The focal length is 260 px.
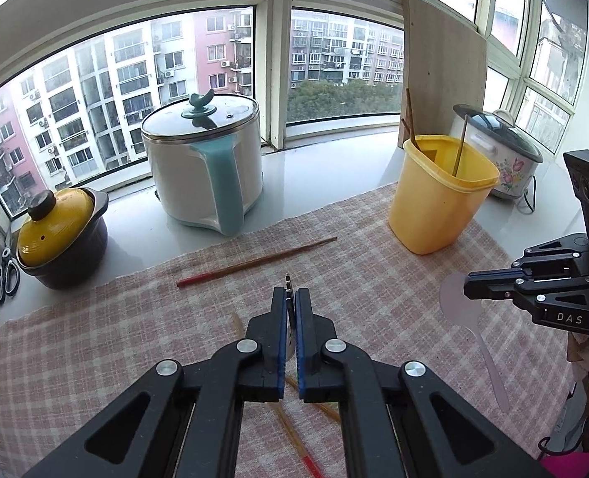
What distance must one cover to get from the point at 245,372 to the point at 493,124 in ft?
2.226

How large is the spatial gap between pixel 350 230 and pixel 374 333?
0.160 meters

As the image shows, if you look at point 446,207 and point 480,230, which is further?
point 480,230

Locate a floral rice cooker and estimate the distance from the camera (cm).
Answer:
(504,163), 39.8 cm

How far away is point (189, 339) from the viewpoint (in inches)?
9.70

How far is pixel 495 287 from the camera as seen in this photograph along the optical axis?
0.148 meters

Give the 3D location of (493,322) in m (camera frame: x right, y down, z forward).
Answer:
(0.279, 0.120, 0.266)

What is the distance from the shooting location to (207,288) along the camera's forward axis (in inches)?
11.46

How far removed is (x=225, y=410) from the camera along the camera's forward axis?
5.5 centimetres

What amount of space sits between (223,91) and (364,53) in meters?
0.372

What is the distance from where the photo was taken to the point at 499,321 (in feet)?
0.874

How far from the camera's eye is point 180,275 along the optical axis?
30.1cm

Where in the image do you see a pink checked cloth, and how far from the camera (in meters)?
(121, 342), 0.228 meters

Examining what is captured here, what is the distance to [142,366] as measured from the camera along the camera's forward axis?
0.706ft

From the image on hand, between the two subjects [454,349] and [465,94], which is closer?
[454,349]

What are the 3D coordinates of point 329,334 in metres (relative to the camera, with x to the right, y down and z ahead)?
(0.013, 0.036, 0.093)

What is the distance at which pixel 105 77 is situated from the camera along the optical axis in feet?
0.950

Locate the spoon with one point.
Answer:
(461, 305)

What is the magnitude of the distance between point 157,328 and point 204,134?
0.225 meters

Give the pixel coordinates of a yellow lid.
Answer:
[63,234]

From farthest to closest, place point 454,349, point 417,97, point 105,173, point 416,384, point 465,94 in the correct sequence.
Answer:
1. point 465,94
2. point 417,97
3. point 105,173
4. point 454,349
5. point 416,384
